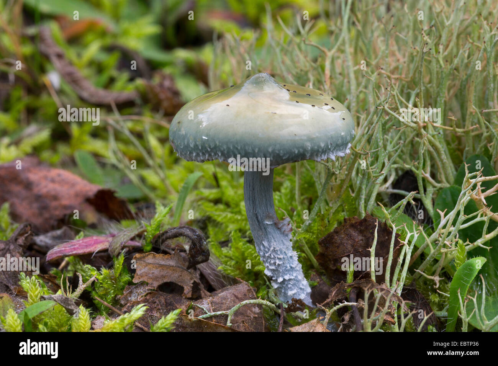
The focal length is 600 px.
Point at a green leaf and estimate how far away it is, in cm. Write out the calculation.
Position in the image: (463, 286)
Edges: (446, 330), (476, 257)
Apparent size = √((476 − 446)² + (330 − 257)²) = 79 px
True size ≈ 1.9 cm
Distance = focal length × true size / apparent size = 600 × 1.9 / 79 = 14.4 cm
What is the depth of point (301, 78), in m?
0.203
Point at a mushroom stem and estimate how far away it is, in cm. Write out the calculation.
Position in the image: (274, 238)
Edges: (250, 172), (308, 304)
Apparent size = √((308 − 250)² + (304 − 172)²) = 144 px
True size ≈ 3.7 cm
Distance = focal length × true size / apparent size = 600 × 3.7 / 144 = 15.4 cm
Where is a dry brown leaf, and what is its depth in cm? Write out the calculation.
Position in the image: (357, 247)
Edges: (316, 257), (398, 238)
Apparent size = √((398 − 316)² + (257 − 238)²) = 84 px
True size ≈ 2.2 cm
Distance = focal length × true size / apparent size = 600 × 2.2 / 84 = 15.7 cm
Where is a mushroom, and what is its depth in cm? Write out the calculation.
Position in the image: (271, 141)
Edges: (247, 79), (297, 298)
Apparent size = √((297 − 247)² + (298 − 79)²) = 225 px
True size ≈ 5.1 cm
Distance = focal length × true size / apparent size = 600 × 5.1 / 225 = 13.6 cm
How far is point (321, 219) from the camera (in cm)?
17.0
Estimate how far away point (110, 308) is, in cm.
16.0
